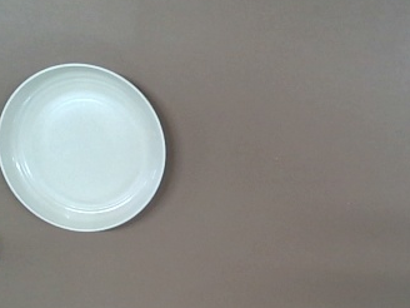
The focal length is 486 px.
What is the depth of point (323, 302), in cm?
64.6
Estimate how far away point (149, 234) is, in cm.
62.3
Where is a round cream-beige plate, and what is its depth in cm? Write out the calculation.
Pixel: (81, 148)
Edges: (19, 85), (143, 209)
Size in the image = √((143 - 19)² + (209 - 85)²) = 175 px
Actual size ≈ 20.1 cm
Distance = focal length × actual size / size in the image = 486 × 20.1 / 175 = 55.8 cm
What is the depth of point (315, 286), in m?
0.641
